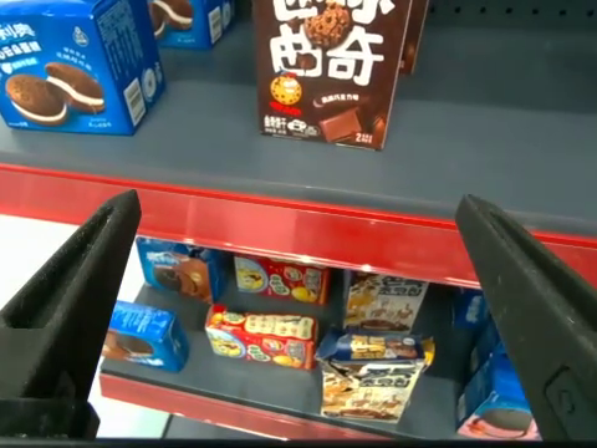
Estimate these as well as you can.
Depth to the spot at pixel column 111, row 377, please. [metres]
0.563
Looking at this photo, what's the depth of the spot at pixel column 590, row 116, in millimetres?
311
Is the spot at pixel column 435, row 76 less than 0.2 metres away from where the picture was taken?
No.
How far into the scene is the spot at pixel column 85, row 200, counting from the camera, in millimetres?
276
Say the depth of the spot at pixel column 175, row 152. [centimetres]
28.0
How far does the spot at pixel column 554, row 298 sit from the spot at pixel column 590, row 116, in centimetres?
28.5
